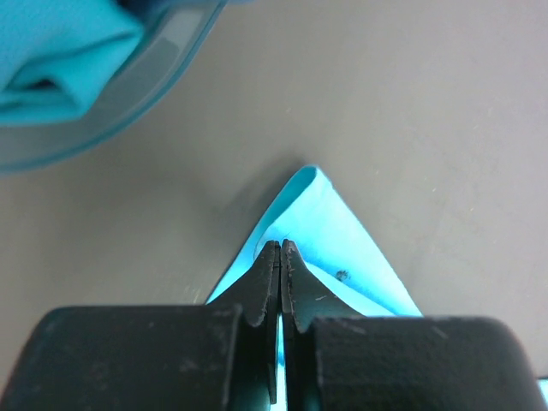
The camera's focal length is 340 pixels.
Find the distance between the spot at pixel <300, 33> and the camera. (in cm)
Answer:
It's about 20.0 centimeters away.
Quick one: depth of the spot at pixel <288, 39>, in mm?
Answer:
197 millimeters, roughly.
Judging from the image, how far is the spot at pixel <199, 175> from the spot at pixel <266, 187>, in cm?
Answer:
Estimated: 4.2 centimeters.
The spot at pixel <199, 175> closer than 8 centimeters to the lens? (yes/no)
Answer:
no
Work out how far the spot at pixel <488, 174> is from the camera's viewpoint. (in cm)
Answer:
Around 30.9 centimeters.
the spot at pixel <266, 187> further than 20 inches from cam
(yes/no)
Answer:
no
